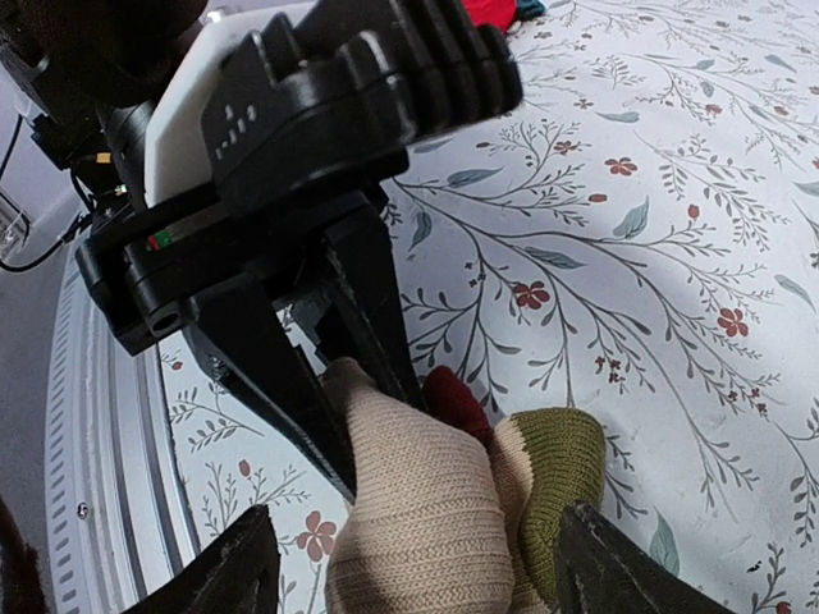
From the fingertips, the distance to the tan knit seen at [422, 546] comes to 0.2 inches.
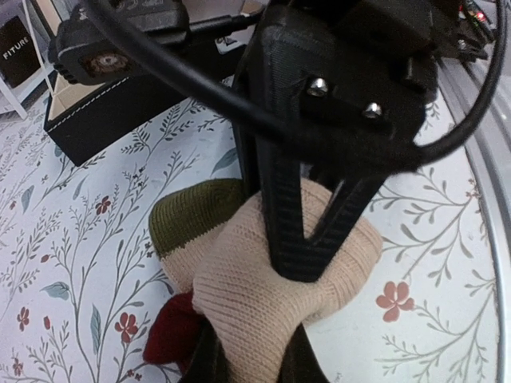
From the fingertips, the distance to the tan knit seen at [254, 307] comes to 1.1 inches.
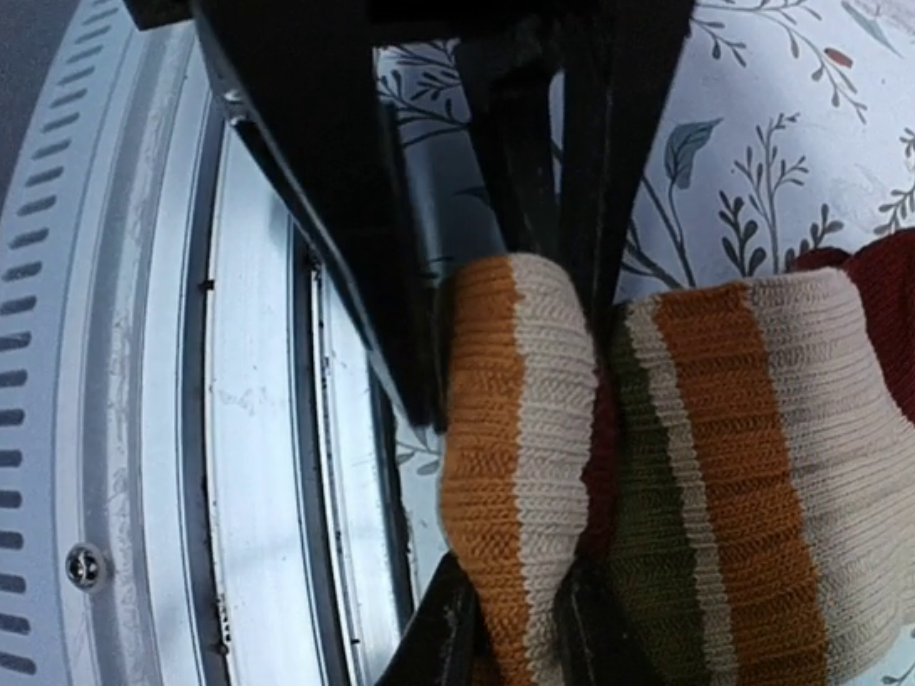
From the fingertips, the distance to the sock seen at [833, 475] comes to 2.4 inches.
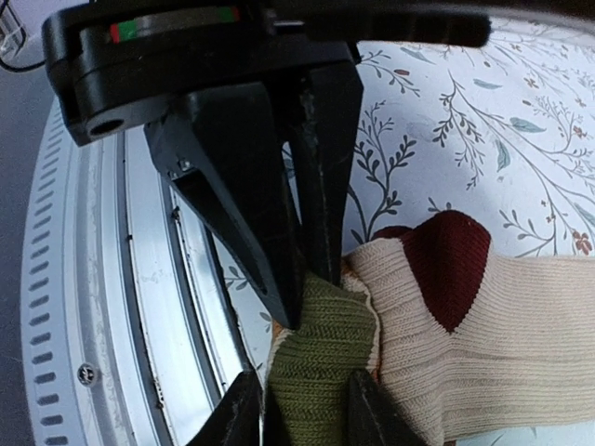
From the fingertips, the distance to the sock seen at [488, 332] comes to 3.0 inches.
